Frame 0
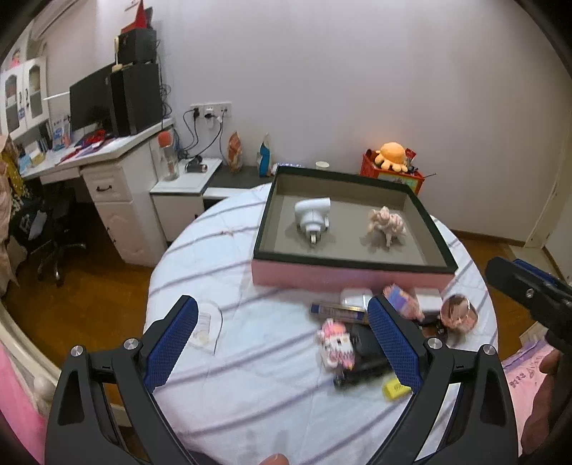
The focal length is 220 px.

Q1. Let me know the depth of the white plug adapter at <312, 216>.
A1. 319 mm

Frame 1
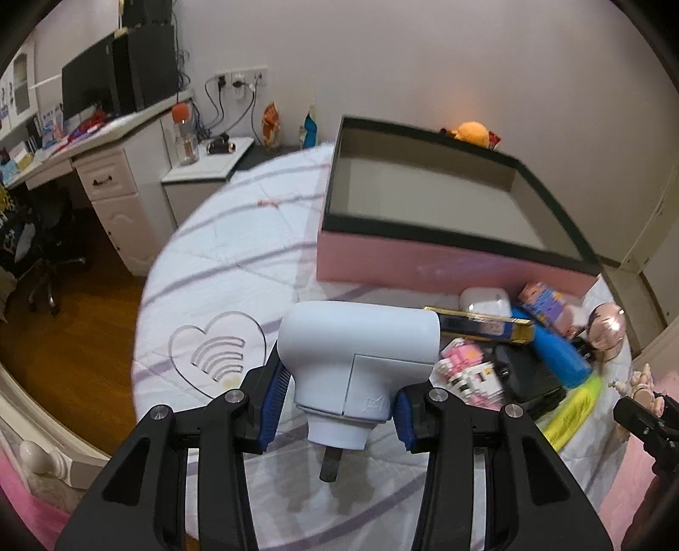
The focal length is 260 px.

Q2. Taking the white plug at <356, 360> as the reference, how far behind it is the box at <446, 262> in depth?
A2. 90 mm

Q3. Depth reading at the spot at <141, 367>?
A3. 132 mm

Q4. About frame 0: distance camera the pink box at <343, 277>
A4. 250 mm

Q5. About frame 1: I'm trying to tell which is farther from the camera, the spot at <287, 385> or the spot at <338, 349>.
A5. The spot at <287, 385>

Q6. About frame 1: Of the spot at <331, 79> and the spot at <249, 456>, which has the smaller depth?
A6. The spot at <249, 456>

